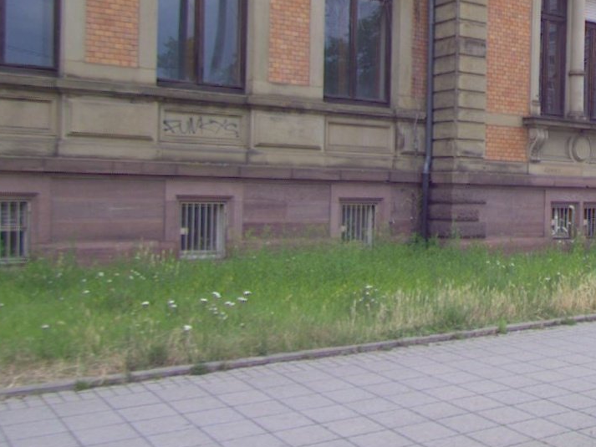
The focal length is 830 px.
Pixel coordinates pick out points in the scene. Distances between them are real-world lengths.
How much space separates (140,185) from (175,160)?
1.86 feet

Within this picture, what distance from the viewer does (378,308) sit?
315 inches

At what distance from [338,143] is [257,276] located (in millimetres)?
4656

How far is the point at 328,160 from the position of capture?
535 inches

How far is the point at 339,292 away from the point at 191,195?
4498mm

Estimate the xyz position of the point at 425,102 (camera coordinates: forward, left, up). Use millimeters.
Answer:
(14300, -2207, 2032)

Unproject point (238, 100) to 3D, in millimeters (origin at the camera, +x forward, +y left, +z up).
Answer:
(12887, 839, 1768)

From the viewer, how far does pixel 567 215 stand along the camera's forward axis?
15.1 meters

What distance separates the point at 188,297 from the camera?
8.61 meters

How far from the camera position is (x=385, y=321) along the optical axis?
7.47 meters

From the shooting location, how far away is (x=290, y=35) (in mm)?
13227

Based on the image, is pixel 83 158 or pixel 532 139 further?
pixel 532 139

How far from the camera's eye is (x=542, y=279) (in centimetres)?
879

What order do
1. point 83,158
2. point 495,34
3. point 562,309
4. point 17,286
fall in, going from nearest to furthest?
point 562,309
point 17,286
point 83,158
point 495,34

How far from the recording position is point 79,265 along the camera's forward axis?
37.2 feet

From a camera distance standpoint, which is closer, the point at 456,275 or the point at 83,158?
the point at 456,275

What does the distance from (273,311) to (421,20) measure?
8115 millimetres

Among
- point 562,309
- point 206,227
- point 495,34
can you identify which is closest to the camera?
point 562,309

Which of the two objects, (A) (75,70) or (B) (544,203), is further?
(B) (544,203)

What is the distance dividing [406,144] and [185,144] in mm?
3747

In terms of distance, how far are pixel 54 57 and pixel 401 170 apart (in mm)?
5421

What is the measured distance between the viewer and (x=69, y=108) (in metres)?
11.9

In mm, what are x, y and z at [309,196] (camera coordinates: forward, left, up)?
(13384, -214, 408)
